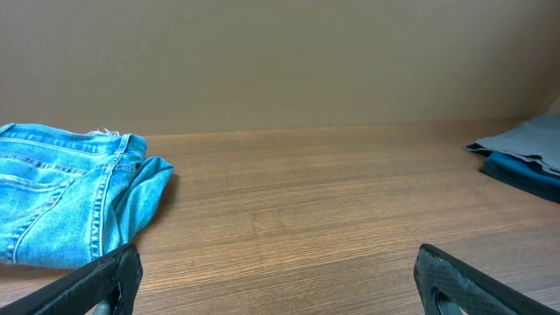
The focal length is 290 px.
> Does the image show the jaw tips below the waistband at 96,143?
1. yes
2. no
1.
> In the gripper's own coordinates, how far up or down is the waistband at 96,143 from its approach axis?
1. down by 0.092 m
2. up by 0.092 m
1.
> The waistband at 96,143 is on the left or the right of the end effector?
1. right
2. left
2.
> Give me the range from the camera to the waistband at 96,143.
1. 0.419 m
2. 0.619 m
1.
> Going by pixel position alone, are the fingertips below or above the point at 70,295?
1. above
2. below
1.
